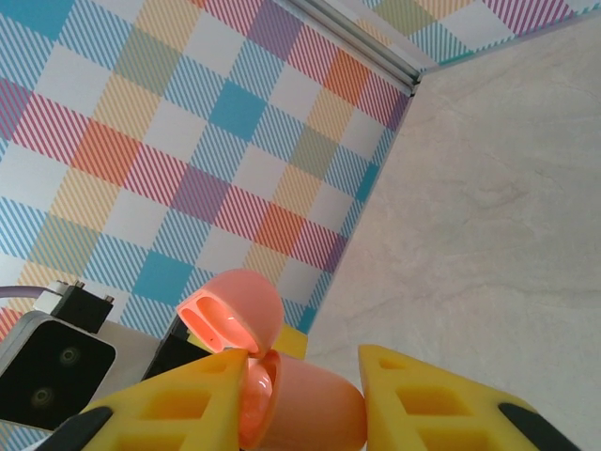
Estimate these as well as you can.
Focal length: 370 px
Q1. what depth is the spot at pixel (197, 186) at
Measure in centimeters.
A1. Roughly 69.4 cm

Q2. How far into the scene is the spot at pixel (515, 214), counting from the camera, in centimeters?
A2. Roughly 44.1 cm

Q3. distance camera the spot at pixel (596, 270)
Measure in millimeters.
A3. Roughly 344 mm

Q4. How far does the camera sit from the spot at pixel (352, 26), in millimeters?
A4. Roughly 732 mm

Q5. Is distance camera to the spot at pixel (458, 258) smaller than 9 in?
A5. Nope

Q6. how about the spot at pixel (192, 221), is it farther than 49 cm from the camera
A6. Yep

